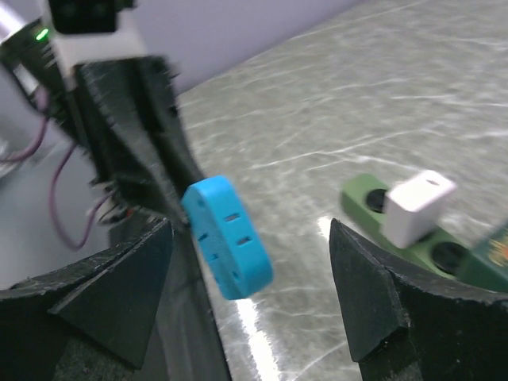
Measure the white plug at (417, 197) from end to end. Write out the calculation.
True span: about 7.7 cm
Edge pixels: (394, 244), (431, 171)
Span in the image = sqrt((431 - 394)^2 + (244 - 171)^2) = 82 px
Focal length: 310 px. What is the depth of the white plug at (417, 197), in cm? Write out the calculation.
Depth = focal length * true span / span in the image = 310 * 7.7 / 82 = 29.1 cm
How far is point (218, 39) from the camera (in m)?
0.69
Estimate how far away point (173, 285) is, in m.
0.40
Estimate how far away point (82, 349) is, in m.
0.08
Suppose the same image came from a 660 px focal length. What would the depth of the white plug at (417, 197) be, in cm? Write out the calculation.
Depth = focal length * true span / span in the image = 660 * 7.7 / 82 = 62.0 cm
